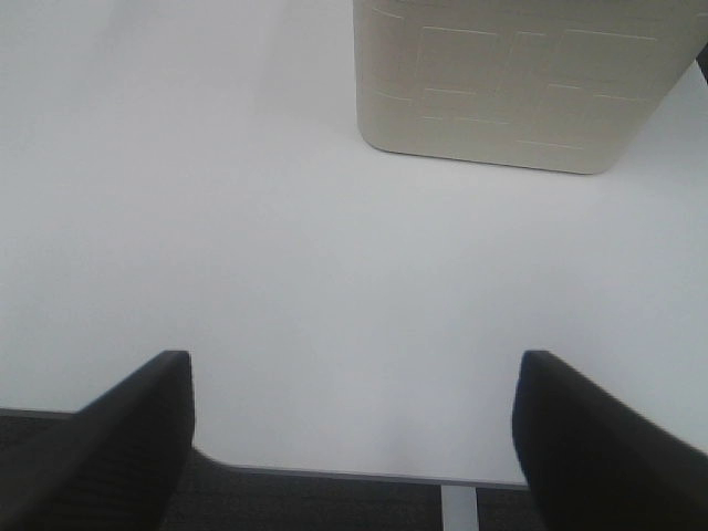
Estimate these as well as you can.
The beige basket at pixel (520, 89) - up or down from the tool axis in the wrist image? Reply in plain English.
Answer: In the camera picture, the jaws need to travel toward the beige basket at pixel (520, 89) by going up.
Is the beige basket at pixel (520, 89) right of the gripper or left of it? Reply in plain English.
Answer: The beige basket at pixel (520, 89) is positioned to the gripper's right.
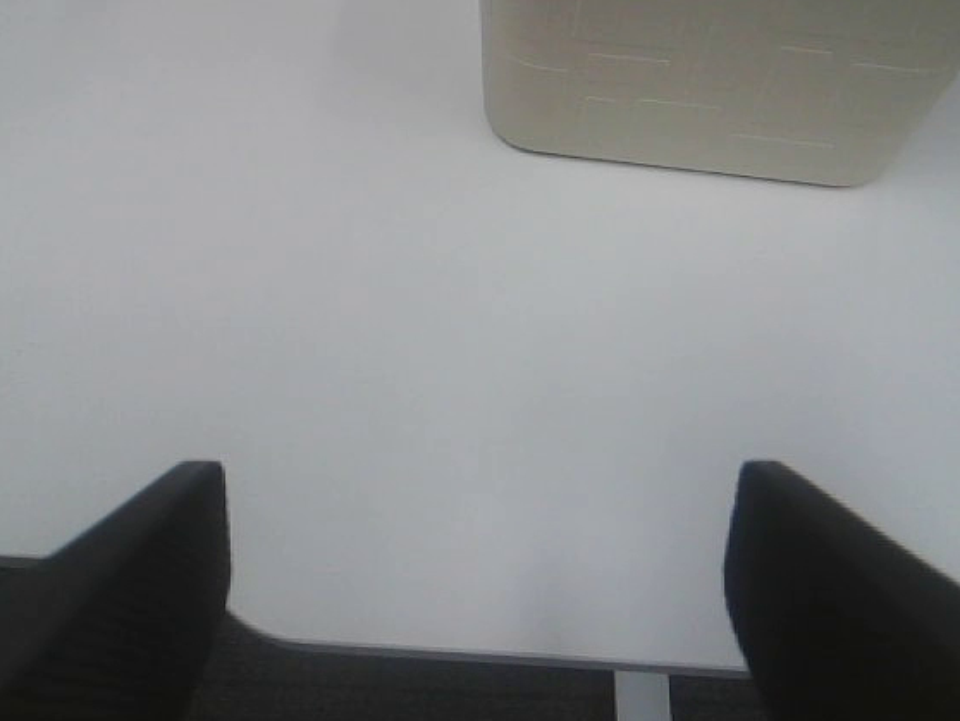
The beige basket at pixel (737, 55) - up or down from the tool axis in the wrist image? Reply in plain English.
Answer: In the camera picture, the jaws need to travel toward the beige basket at pixel (737, 55) by going up.
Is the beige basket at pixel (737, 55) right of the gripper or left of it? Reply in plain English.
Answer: The beige basket at pixel (737, 55) is positioned to the gripper's right.
